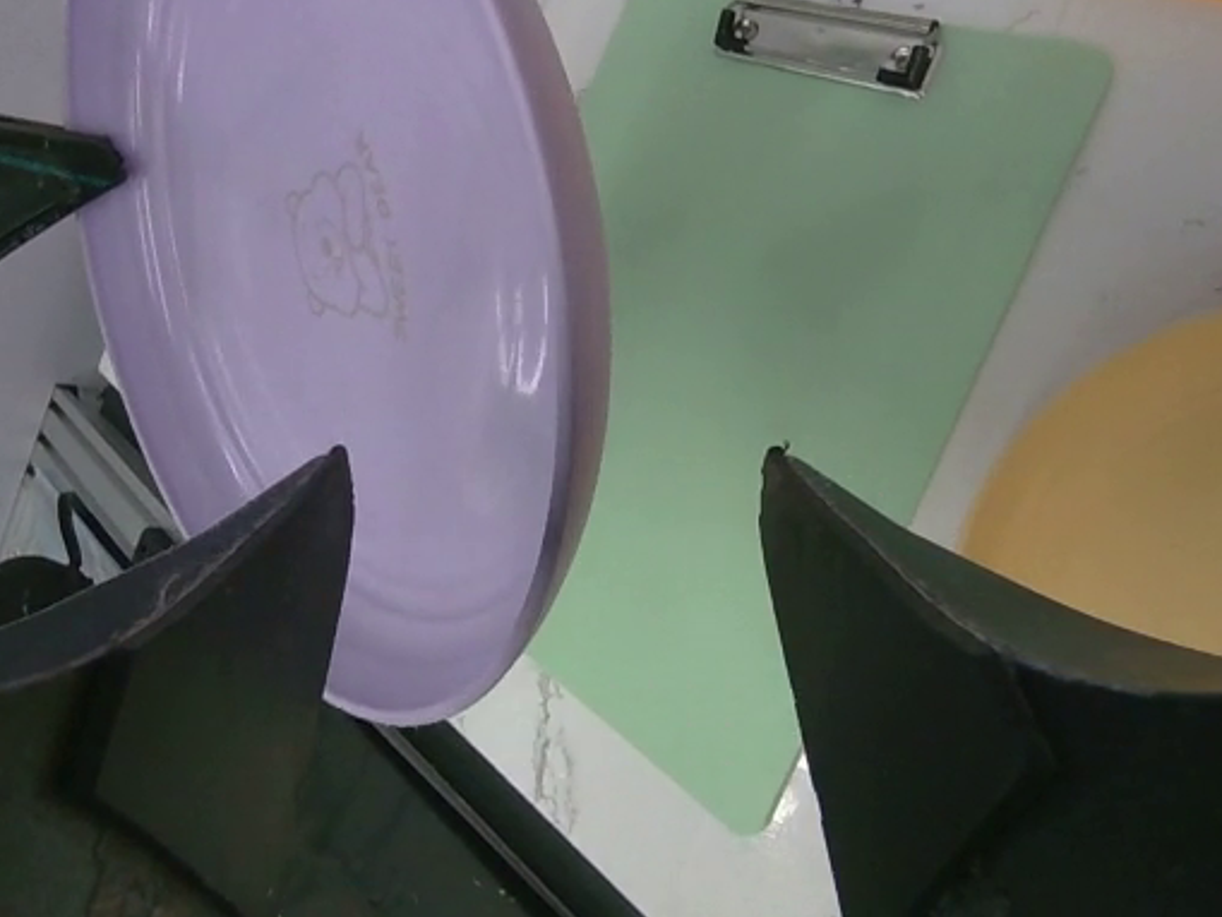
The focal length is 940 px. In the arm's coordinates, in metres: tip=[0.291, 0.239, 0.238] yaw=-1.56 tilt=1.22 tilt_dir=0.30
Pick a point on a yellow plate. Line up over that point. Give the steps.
Yellow plate: at (1165, 500)
Where the gripper would land: (962, 535)
Error right in the picture ≈ 0.062 m
Error up in the picture ≈ 0.007 m
Picture right, in the arm's axes = (cos(yaw), sin(yaw)) = (cos(-1.56), sin(-1.56)) = (0.011, -1.000)
Picture up, in the arm's axes = (-sin(yaw), cos(yaw)) = (1.000, 0.011)
Move = error right * picture right + error up * picture up = 0.062 * (0.011, -1.000) + 0.007 * (1.000, 0.011) = (0.008, -0.062) m
Target = tip + move = (0.291, 0.239) + (0.008, -0.062) = (0.299, 0.177) m
Length of the move = sqrt(0.008^2 + (-0.062)^2) = 0.063 m
Lined up before the move (within 0.02 m)? 0.063 >= 0.02, so no
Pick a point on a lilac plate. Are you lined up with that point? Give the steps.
Lilac plate: at (349, 241)
Where the gripper would land: (962, 535)
Error right in the picture ≈ -0.062 m
Error up in the picture ≈ 0.057 m
Picture right, in the arm's axes = (cos(yaw), sin(yaw)) = (cos(-1.56), sin(-1.56)) = (0.011, -1.000)
Picture up, in the arm's axes = (-sin(yaw), cos(yaw)) = (1.000, 0.011)
Move = error right * picture right + error up * picture up = -0.062 * (0.011, -1.000) + 0.057 * (1.000, 0.011) = (0.056, 0.063) m
Target = tip + move = (0.291, 0.239) + (0.056, 0.063) = (0.347, 0.302) m
Length of the move = sqrt(0.056^2 + 0.063^2) = 0.084 m
Lined up (within 0.02 m)? 0.084 >= 0.02, so no
